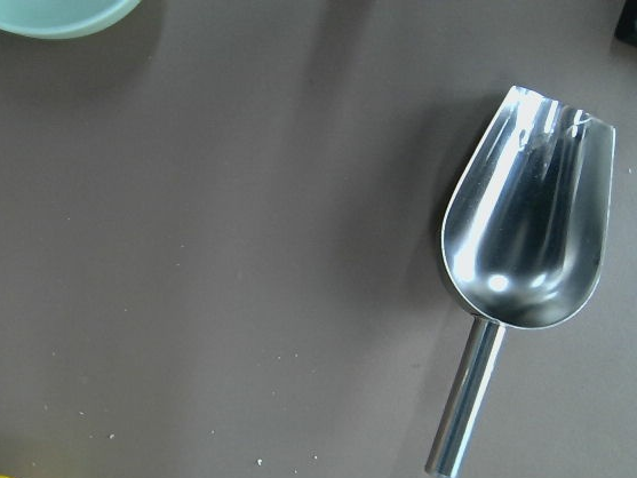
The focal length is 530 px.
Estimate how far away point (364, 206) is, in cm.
33.5
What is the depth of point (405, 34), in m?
0.325
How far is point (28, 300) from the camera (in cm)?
33.3
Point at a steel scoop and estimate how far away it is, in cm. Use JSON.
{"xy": [524, 229], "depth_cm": 31.5}
